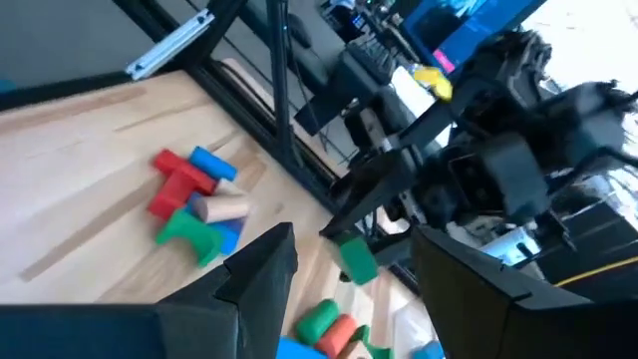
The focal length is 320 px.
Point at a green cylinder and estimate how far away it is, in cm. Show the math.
Pixel: (317, 320)
Edges: (308, 312), (326, 330)
Size in the image = sqrt((326 - 308)^2 + (330 - 312)^2) = 25 px
Actual size ≈ 2.9 cm
Distance = focal length * actual size / size in the image = 320 * 2.9 / 25 = 37.1 cm
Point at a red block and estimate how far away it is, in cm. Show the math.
Pixel: (166, 161)
Edges: (157, 156), (213, 191)
Size in the image = sqrt((213 - 157)^2 + (191 - 156)^2) = 66 px
Actual size ≈ 7.8 cm
Distance = focal length * actual size / size in the image = 320 * 7.8 / 66 = 37.8 cm
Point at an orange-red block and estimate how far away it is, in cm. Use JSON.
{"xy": [331, 344], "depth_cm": 38.2}
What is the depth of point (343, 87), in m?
0.88
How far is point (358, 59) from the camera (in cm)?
86.9
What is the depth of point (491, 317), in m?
0.07
